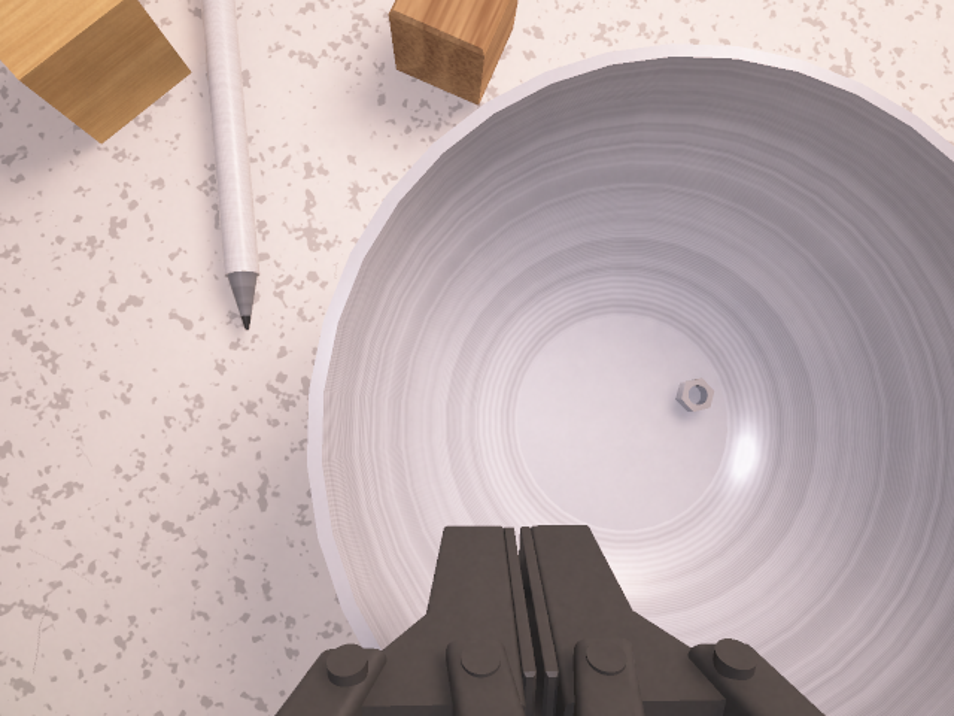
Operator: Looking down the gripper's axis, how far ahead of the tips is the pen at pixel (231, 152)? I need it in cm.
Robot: Approximately 11.6cm
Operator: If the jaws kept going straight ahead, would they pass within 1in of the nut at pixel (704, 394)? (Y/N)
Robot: N
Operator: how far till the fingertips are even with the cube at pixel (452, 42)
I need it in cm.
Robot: Approximately 11.1cm
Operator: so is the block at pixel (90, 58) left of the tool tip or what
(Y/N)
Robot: Y
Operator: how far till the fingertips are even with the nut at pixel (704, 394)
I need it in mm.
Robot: Approximately 91mm
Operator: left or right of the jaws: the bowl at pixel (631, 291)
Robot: Right
